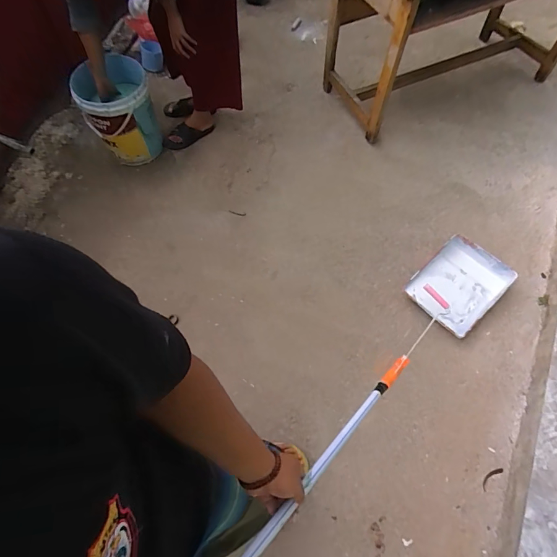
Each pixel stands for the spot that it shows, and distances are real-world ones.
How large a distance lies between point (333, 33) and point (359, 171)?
0.668 m

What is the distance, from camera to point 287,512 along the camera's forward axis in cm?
56.4

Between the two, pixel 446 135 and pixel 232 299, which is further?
pixel 446 135

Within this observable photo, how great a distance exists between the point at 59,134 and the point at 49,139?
53 mm

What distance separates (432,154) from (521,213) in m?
0.496

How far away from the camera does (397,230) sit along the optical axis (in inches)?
63.14

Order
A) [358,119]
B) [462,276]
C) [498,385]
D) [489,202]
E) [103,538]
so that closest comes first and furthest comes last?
[103,538] → [498,385] → [462,276] → [489,202] → [358,119]

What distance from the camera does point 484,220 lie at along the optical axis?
1611 millimetres

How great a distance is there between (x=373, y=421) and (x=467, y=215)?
993mm

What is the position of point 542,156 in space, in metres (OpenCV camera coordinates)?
(1.278, -0.589, 1.774)

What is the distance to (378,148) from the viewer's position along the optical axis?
1832mm

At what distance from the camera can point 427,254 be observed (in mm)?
1543

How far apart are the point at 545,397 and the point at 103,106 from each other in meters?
1.936

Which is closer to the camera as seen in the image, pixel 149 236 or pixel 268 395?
pixel 268 395

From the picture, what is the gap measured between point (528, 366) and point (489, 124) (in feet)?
4.162

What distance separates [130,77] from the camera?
163.7 cm

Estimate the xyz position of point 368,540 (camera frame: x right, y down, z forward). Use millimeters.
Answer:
(274, 797, 1115)

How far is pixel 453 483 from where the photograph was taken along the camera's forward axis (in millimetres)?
1169

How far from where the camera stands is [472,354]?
135.6cm

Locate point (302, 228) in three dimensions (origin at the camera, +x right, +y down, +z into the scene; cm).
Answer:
(10.6, -22.5, 163.2)

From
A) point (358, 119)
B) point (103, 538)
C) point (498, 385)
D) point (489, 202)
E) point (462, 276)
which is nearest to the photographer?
point (103, 538)

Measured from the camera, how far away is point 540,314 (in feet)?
4.546

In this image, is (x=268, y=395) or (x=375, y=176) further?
(x=375, y=176)
